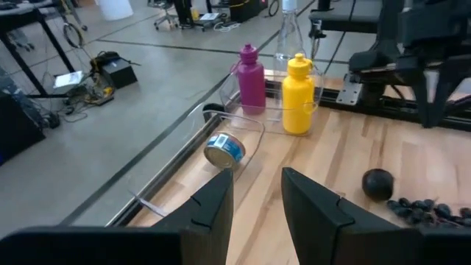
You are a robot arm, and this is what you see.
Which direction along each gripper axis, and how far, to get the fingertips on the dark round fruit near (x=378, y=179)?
23.9 cm right, 16.3 cm down and 27.1 cm forward
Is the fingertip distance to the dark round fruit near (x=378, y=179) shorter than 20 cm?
nope
